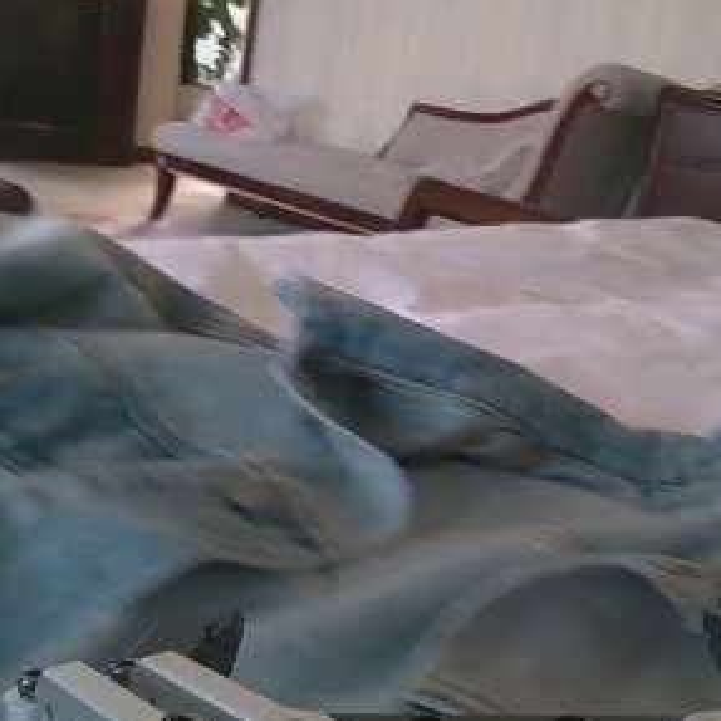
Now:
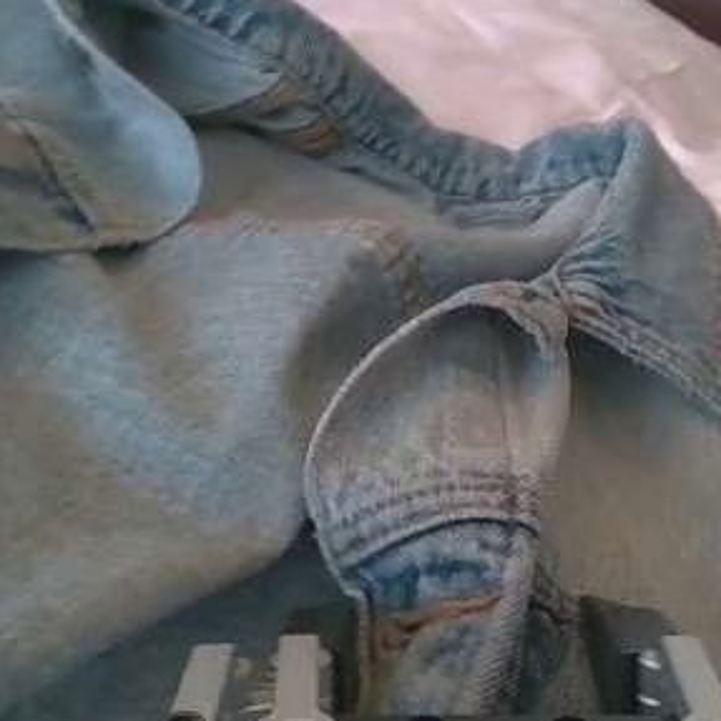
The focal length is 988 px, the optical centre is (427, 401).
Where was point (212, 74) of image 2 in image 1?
[420, 417]
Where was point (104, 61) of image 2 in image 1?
[331, 424]
